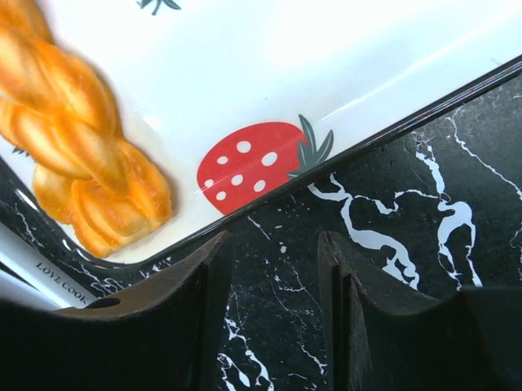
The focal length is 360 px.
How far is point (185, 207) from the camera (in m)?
0.208
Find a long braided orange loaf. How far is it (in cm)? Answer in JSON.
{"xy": [100, 187], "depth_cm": 18.8}
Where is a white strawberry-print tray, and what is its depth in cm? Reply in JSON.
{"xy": [257, 83], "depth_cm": 17.6}
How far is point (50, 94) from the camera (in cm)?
17.0
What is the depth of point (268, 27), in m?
0.165
